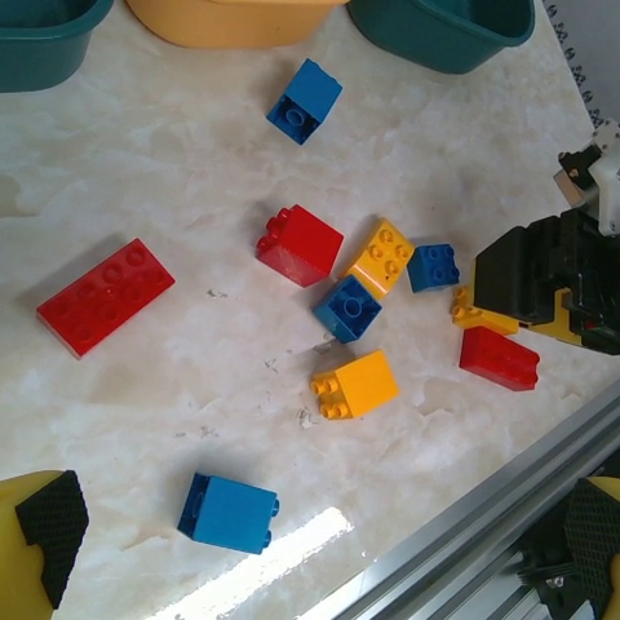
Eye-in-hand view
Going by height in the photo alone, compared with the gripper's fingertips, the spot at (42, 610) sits lower.
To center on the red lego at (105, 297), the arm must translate left.
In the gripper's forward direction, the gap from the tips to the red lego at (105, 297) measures 0.17 meters.
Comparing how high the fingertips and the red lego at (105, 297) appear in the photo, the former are lower.
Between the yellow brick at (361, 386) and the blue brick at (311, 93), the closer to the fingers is the yellow brick.
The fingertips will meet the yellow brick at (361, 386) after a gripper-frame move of 0.02 meters right, 0.10 meters down and 0.19 meters forward.
